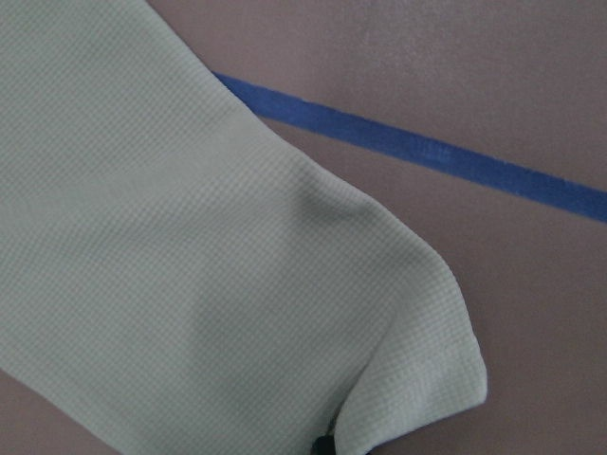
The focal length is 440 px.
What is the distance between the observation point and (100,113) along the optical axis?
6.22 inches

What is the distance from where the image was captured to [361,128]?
152 millimetres

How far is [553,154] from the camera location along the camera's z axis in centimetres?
14.9

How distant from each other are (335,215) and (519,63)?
8.1 centimetres

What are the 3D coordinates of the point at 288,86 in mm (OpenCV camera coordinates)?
(-6, -49, 154)

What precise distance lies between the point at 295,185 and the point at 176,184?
0.136 ft

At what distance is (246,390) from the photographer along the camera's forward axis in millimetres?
155

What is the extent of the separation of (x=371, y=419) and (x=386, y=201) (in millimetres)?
71

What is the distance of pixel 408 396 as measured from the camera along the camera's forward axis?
0.457 ft

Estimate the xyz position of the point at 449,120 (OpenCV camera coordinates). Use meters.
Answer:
(0.050, -0.036, 0.151)

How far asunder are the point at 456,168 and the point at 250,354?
0.097 m

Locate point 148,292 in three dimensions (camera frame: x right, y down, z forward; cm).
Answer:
(-5.6, 2.4, 15.6)

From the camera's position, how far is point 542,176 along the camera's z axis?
0.489 feet

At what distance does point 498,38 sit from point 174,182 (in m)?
0.122

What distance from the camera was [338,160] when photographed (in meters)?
0.153

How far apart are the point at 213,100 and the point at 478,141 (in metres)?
0.093

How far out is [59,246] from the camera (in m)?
0.156

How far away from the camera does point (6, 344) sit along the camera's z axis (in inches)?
6.26
